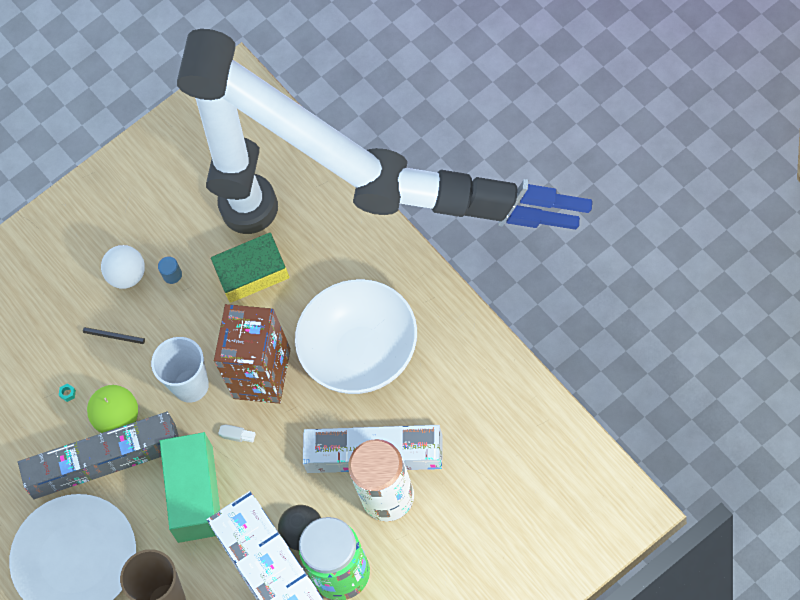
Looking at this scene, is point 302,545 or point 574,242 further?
point 574,242

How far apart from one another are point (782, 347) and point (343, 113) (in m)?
0.897

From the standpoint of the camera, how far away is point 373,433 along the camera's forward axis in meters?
2.949

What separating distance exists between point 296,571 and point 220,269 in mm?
527

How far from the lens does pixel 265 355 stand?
2.916 meters

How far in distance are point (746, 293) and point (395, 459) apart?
1.325 meters

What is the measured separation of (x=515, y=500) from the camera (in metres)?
2.929

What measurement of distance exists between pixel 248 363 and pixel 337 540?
25.5 centimetres

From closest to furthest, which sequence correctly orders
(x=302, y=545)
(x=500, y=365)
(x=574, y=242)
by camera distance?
(x=302, y=545) → (x=500, y=365) → (x=574, y=242)

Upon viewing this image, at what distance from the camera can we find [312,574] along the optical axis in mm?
2825

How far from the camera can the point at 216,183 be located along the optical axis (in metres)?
3.010

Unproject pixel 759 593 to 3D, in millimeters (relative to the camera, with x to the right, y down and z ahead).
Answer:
(576, 470, 3793)

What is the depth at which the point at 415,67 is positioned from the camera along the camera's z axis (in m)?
4.271

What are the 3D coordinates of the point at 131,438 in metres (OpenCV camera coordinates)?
(-0.338, 0.174, 2.977)

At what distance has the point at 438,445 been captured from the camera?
9.619 feet

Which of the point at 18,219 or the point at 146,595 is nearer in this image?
the point at 146,595

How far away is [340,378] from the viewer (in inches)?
118.74
